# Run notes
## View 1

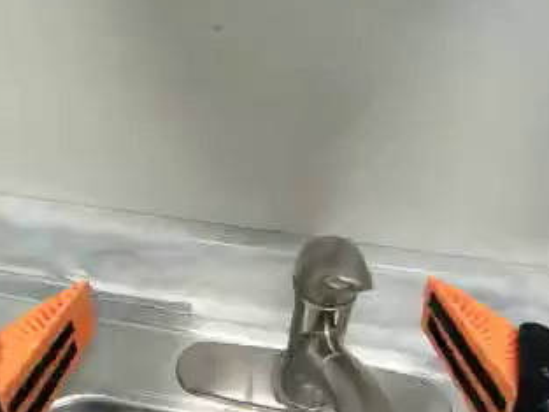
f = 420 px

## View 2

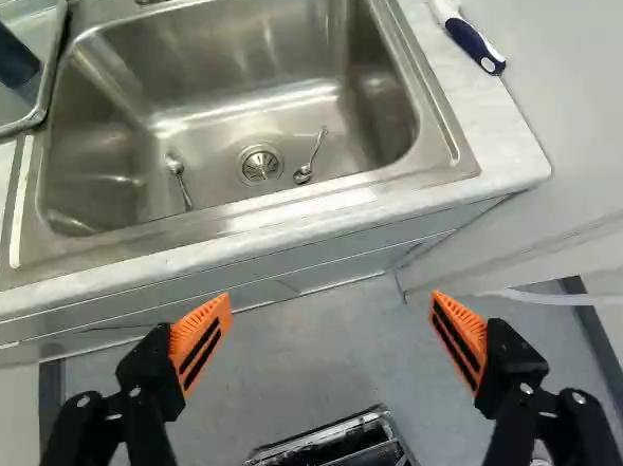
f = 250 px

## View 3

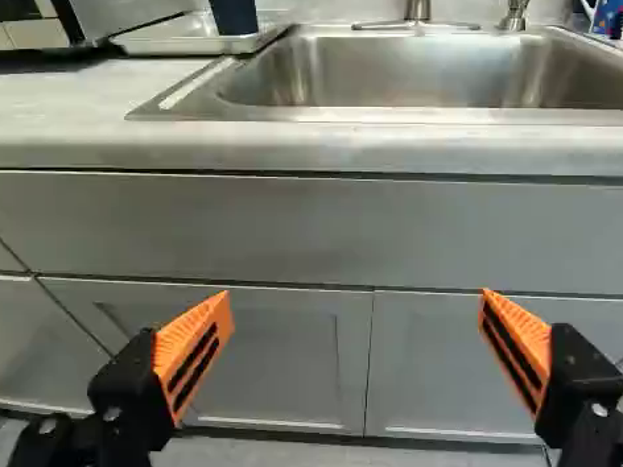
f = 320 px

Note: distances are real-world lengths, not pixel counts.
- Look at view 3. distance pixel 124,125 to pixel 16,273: 322 millimeters.
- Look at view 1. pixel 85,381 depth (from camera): 410 millimeters.
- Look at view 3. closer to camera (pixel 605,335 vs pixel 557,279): Pixel 557,279.
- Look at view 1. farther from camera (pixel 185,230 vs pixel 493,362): Pixel 185,230.
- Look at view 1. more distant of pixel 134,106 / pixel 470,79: Pixel 134,106.
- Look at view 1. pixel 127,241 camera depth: 441 millimeters.
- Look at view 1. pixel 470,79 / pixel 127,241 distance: 350 millimeters.
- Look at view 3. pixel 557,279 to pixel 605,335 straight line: 169 millimeters.
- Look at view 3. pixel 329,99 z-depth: 678 millimeters.
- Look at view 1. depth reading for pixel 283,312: 467 millimeters.
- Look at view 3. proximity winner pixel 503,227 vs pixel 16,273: Pixel 503,227.
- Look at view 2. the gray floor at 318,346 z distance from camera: 1066 millimeters.
